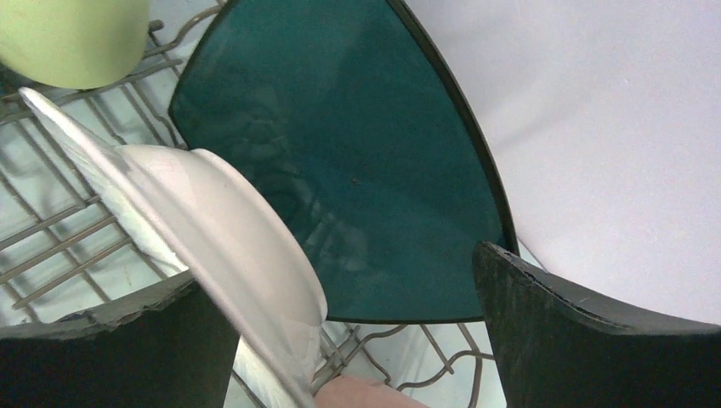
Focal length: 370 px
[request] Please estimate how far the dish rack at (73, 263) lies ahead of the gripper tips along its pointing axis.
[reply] The dish rack: 25 mm.
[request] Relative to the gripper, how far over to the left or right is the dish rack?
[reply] Just about 166 mm to the left.
